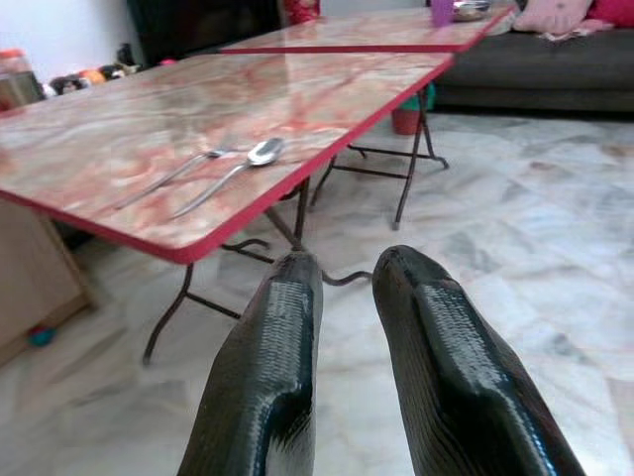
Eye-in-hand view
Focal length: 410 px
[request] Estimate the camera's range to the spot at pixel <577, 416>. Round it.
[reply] 0.91 metres
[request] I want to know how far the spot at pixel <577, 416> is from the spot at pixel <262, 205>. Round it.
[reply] 0.92 metres
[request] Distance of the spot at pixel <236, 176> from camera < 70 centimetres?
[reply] Yes
